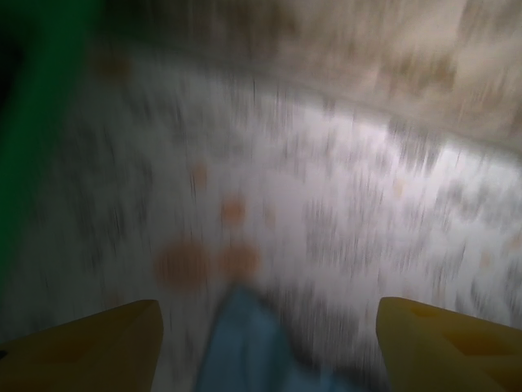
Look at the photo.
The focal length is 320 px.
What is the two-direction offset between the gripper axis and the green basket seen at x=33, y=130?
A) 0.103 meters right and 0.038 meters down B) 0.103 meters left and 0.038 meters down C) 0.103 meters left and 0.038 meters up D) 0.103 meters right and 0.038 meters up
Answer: C
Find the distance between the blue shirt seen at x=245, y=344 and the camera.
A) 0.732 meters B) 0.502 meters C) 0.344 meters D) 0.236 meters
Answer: D
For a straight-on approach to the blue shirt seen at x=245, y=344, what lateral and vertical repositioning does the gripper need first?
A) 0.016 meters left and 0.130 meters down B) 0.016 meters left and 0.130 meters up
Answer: A
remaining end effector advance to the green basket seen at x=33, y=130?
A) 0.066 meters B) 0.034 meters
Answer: A
